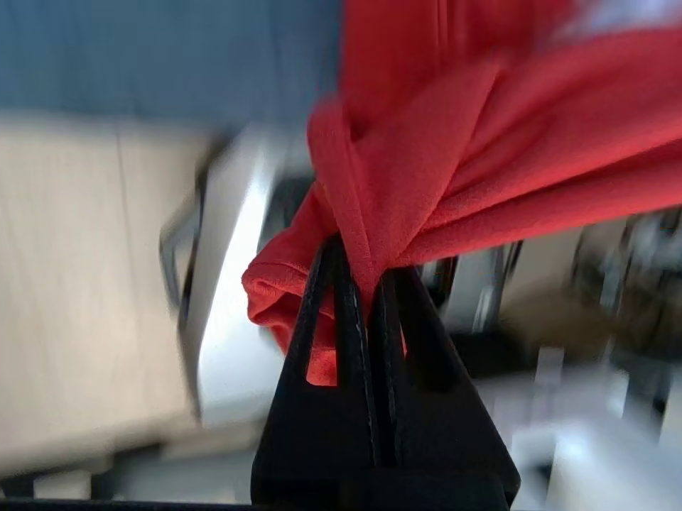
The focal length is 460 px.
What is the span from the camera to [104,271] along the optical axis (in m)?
0.899

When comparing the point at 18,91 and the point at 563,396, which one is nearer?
the point at 18,91

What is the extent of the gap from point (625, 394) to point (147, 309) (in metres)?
0.878

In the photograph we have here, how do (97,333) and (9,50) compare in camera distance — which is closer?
(9,50)

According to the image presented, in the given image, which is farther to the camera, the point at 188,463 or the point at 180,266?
the point at 180,266

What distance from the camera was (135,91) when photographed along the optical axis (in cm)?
23.6

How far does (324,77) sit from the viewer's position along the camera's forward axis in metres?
0.245

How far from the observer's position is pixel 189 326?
0.726 metres

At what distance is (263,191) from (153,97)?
1.237ft

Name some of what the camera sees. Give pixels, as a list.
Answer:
- red cloth (404, 191)

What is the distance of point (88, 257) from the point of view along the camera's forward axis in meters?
0.876

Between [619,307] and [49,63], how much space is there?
4.686 ft

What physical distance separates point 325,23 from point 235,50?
4.5cm

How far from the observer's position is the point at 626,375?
0.374 meters

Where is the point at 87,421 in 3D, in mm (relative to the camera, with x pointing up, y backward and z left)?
(-409, -1102, 628)

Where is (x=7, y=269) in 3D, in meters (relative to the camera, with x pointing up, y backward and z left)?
(-0.026, -0.851, 0.640)

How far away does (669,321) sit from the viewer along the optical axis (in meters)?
1.346

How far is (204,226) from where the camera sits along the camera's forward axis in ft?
2.114
